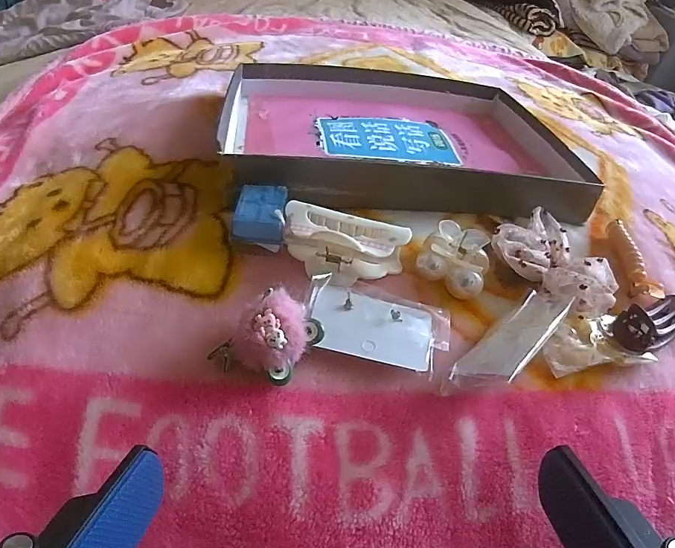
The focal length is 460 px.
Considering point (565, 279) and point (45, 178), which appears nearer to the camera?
point (565, 279)

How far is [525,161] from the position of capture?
42.2cm

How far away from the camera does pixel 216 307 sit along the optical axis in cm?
24.4

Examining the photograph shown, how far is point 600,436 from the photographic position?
212 millimetres

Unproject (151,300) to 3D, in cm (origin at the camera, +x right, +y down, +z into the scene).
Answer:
(-10.3, 1.3, 24.1)

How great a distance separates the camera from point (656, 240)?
354mm

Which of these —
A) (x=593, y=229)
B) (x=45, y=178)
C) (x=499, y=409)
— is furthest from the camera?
(x=593, y=229)

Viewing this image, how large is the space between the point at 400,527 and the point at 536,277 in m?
0.18

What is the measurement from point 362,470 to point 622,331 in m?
0.19

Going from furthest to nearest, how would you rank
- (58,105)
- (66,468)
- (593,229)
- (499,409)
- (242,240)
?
(58,105) → (593,229) → (242,240) → (499,409) → (66,468)

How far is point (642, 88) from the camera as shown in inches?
52.87

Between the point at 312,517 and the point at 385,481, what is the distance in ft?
0.12

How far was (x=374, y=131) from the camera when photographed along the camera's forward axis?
0.41 meters

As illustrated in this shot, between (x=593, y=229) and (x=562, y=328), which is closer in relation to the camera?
(x=562, y=328)

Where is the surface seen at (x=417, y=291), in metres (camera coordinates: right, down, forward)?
(0.047, 0.010, 0.271)

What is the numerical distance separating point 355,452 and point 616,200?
373 millimetres

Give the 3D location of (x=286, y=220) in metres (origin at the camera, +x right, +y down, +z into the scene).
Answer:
(-0.030, -0.032, 0.268)

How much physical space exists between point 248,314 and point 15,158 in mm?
326

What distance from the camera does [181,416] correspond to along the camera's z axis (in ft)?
0.66

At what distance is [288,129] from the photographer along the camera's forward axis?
404mm

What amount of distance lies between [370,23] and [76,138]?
655 millimetres

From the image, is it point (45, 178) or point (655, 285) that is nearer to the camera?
point (655, 285)

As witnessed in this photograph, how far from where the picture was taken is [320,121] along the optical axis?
0.43 meters
